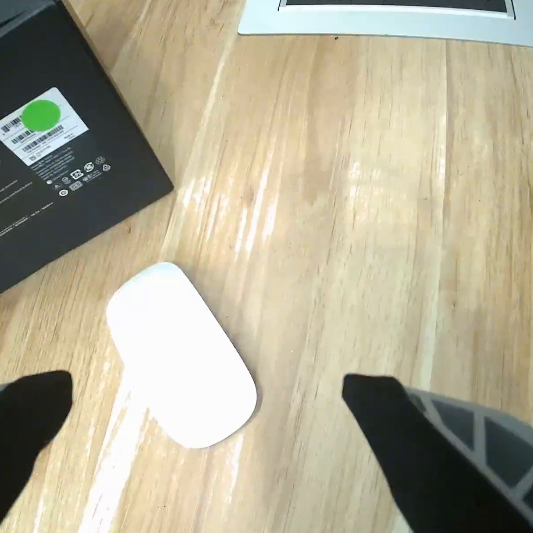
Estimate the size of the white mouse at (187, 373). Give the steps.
Actual size: about 11.2 cm
Endpoints: (126, 283), (228, 435)
Size in the image = sqrt((228 - 126)^2 + (435 - 283)^2) = 183 px
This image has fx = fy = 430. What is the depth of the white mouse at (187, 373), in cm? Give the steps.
Depth = focal length * actual size / size in the image = 430 * 11.2 / 183 = 26.3 cm
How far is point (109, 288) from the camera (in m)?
0.29
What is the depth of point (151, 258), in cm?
28.8
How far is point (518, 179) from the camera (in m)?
0.24
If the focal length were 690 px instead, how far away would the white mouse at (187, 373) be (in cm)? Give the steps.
Depth = focal length * actual size / size in the image = 690 * 11.2 / 183 = 42.2 cm
